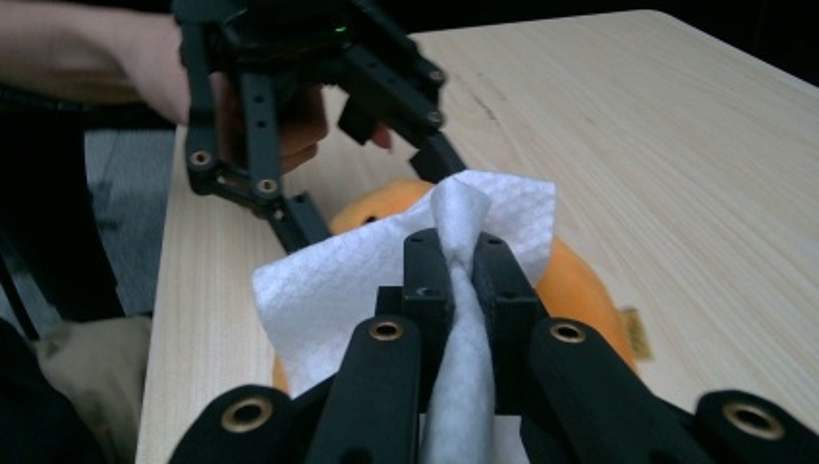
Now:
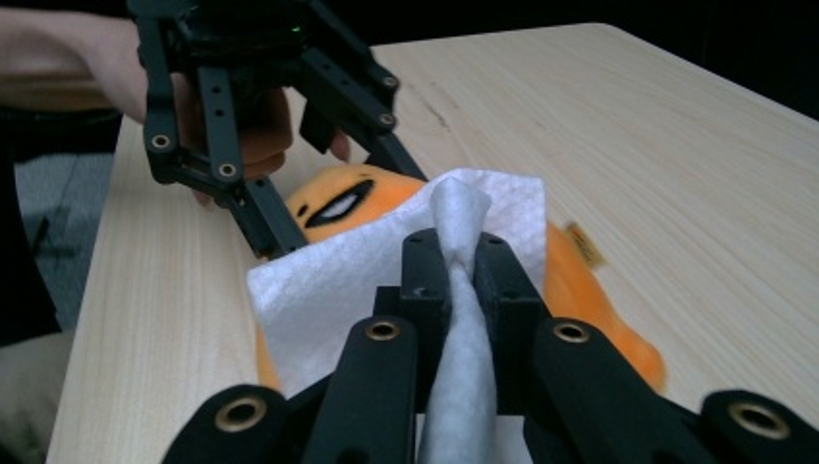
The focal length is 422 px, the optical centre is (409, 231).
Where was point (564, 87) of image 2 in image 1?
[615, 81]
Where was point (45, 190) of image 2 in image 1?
[89, 165]
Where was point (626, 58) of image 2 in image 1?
[680, 50]
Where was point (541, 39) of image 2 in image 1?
[590, 28]
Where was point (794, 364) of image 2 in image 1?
out of view
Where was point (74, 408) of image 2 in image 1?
[159, 384]
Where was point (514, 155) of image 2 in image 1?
[564, 152]
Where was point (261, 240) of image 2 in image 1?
moved
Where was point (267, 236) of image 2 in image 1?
moved
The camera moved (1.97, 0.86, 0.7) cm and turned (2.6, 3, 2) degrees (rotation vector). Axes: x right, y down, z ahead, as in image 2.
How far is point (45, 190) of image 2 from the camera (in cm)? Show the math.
Match in image 1: (89, 165)
Lens distortion: small
Corrected for the turn = (89, 165) rotated by (-2.6, -3, -2) degrees = (53, 194)
Disparity in x = 53 - 45 = 8 px, too small to triangulate
Depth ≈ 137.7 cm
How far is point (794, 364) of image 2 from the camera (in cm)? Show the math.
Match in image 1: out of view, so can't triangulate
Depth ≈ 20.6 cm
